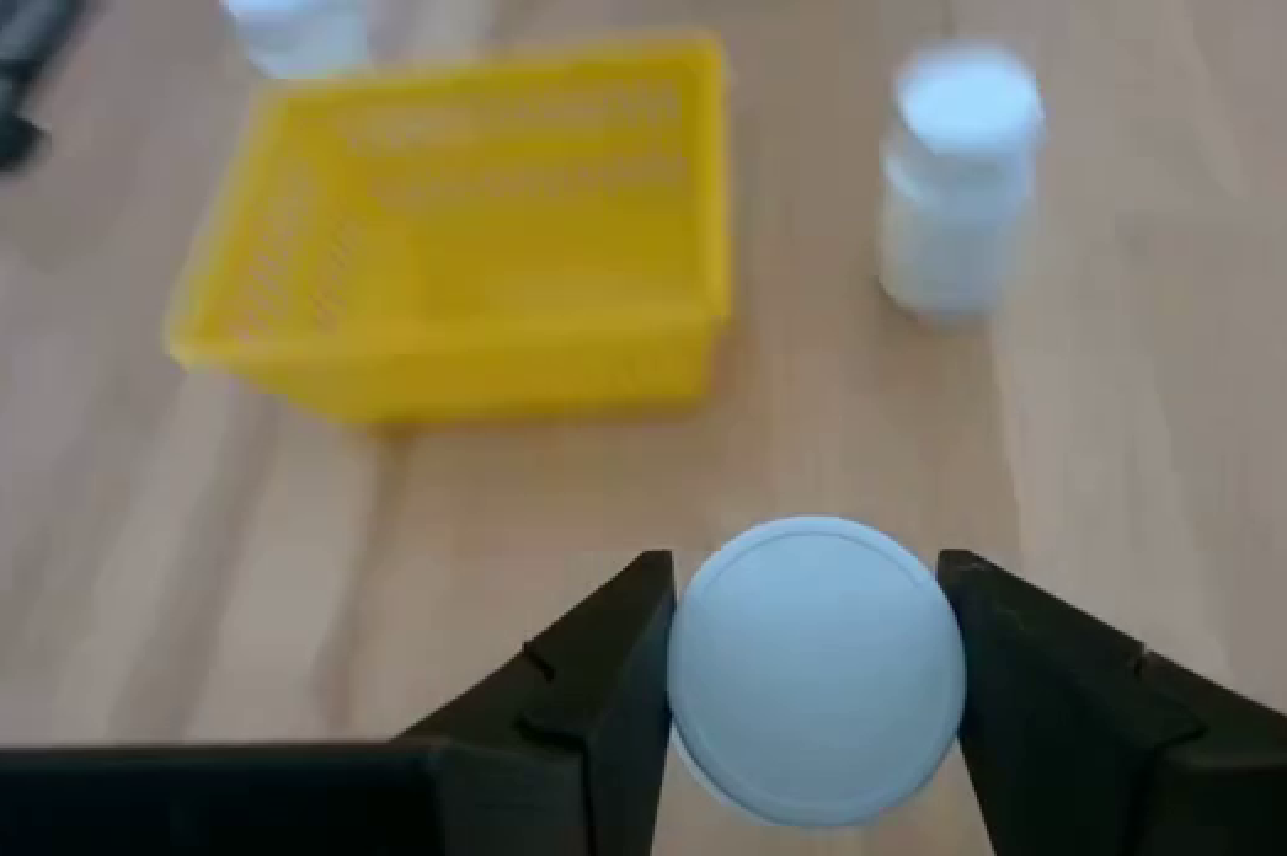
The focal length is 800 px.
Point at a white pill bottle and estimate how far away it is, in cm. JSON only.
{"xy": [958, 156], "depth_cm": 20.6}
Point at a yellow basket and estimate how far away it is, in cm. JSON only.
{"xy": [461, 261], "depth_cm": 29.4}
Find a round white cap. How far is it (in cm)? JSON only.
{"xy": [815, 667], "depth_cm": 9.6}
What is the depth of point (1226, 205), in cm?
26.8
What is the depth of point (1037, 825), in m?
0.08
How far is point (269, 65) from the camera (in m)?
0.28
